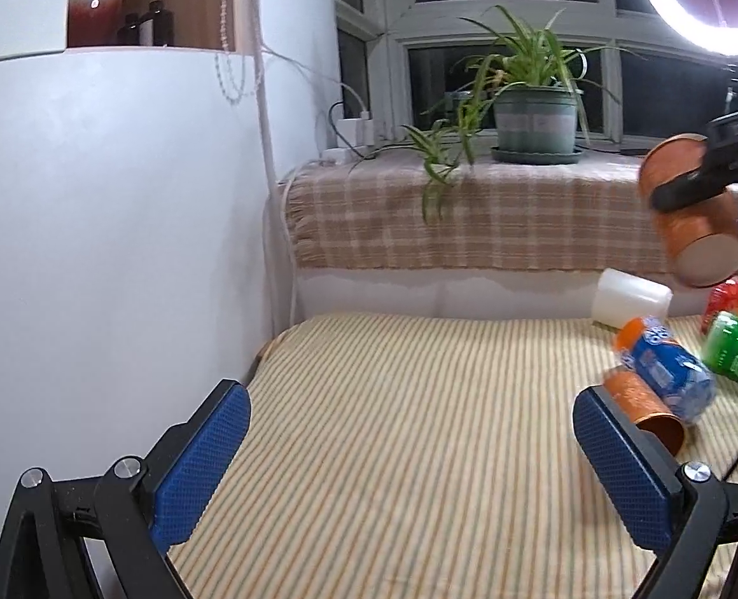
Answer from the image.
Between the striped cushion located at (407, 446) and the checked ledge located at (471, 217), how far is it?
~300mm
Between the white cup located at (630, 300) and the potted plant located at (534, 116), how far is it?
~295mm
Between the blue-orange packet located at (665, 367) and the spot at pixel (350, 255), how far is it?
~429mm
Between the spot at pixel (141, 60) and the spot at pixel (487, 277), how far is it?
~502mm
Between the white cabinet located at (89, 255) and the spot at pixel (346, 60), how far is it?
~936mm
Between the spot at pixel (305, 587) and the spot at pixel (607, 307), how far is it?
~439mm
